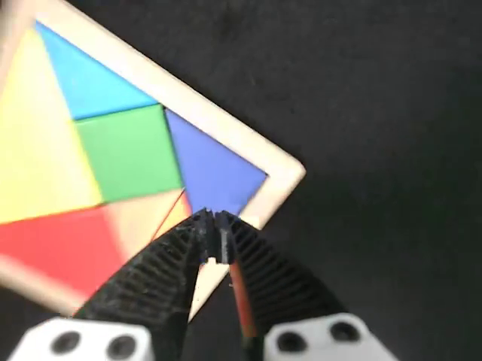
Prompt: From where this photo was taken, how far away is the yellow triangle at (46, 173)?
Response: 147 mm.

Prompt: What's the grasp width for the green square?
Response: 36 mm.

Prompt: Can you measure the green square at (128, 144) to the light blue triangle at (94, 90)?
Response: 25 mm.

